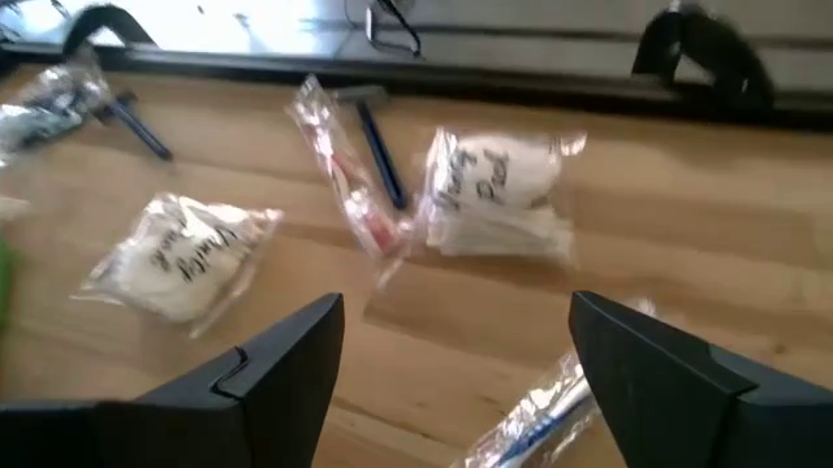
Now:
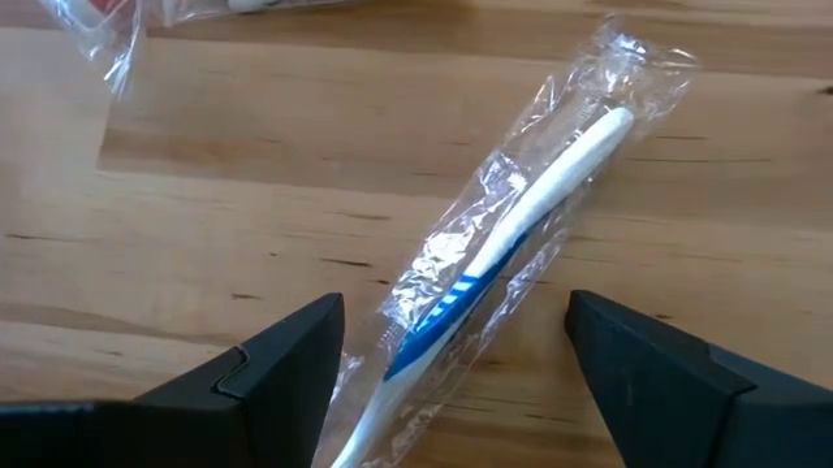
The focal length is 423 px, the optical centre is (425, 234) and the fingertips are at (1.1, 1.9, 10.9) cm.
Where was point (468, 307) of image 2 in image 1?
[547, 434]
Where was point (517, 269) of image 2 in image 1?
[575, 420]
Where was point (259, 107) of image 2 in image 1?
[446, 304]
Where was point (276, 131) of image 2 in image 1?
[453, 319]
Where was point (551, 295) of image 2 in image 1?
[595, 441]
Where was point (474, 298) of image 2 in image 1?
[551, 429]
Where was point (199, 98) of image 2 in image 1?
[418, 296]
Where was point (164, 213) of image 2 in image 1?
[390, 352]
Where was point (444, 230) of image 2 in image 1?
[540, 388]
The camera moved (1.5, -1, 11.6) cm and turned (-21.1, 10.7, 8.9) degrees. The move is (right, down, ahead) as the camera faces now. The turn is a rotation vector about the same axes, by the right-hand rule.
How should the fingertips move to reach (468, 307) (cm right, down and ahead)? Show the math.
Same point in image 1: (547, 434)
Lens distortion: small
With the camera's turn undone = (547, 434) rotated by (21.1, -10.7, -8.9) degrees = (472, 249)
Shift in y = 249 - 307 = -58 px
Pixels from centre = 249 - 234 = 15 px
Depth = (focal length * move down - pixels from centre * move ahead) / shift = (423 * (-1) - 15 * 11.6) / (-58) = (-423 - 174) / (-58) = -597 / (-58) = 10.3 cm
Right of the camera = (x - centre x) * depth / focal length = (468 - 425) * 10.3 / 423 = 1.0 cm
Down from the camera = (y - centre y) * depth / focal length = (307 - 234) * 10.3 / 423 = 1.8 cm
Offset = (right, down, depth) - fingertips = (1.0, 1.8, 10.3) - (1.1, 1.9, 10.9) = (-0.1, -0.1, -0.6) cm
Between the fingers? yes
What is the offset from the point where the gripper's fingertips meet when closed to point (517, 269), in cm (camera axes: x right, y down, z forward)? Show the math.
Same point in image 1: (575, 420)
Lens distortion: small, but the parallax is too slight for a reliable depth
Depth: about 11.2 cm
Right of the camera = (x - centre x) * depth / focal length = (517 - 425) * 11.2 / 423 = 2.4 cm
Down from the camera = (y - centre y) * depth / focal length = (269 - 234) * 11.2 / 423 = 0.9 cm
Offset = (right, down, depth) - fingertips = (2.4, 0.9, 11.2) - (1.1, 1.9, 10.9) = (1.3, -1.0, 0.3) cm
Between the fingers? maybe
